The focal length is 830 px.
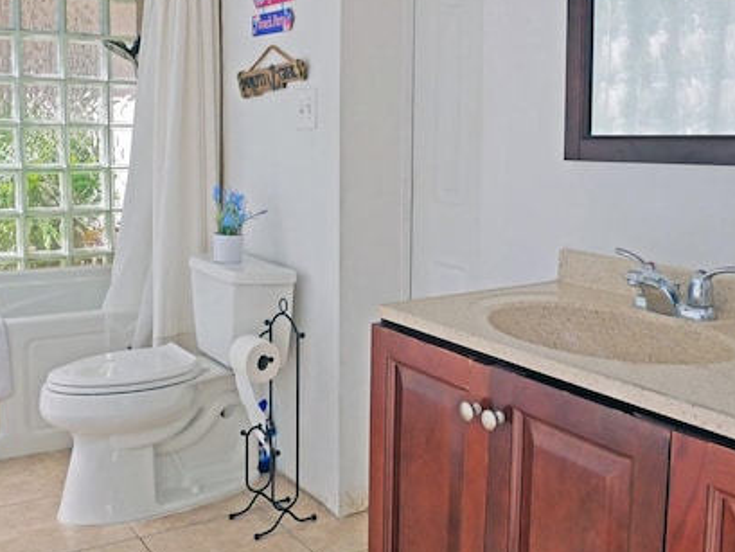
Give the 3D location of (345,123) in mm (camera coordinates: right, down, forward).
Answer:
(-65, -458, 2467)

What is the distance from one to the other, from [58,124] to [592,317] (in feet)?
9.62

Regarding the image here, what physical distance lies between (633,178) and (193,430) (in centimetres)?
174

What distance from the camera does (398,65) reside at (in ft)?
8.31

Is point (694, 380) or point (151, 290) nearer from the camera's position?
point (694, 380)

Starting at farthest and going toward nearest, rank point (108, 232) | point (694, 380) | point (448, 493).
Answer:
point (108, 232), point (448, 493), point (694, 380)

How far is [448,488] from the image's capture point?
136cm

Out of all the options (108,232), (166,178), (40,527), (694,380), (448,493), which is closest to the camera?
(694,380)

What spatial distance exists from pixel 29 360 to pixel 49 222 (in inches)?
36.3

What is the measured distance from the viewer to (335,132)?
2.49 m

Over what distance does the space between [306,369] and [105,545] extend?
804 mm

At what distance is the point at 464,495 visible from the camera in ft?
4.37

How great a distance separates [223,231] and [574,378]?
1876 millimetres

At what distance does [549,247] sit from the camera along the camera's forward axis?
180cm

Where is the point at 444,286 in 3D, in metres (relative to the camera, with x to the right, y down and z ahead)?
(0.23, 0.03, 2.52)

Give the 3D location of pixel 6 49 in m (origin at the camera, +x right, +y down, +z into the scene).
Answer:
(-1.60, -1.00, 3.57)

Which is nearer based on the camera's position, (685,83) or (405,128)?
(685,83)

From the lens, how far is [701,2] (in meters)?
1.48

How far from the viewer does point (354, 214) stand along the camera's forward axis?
8.30 feet

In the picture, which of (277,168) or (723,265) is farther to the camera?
(277,168)

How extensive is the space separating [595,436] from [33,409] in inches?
99.4

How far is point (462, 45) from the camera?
2.36 metres

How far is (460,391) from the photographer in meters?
1.32
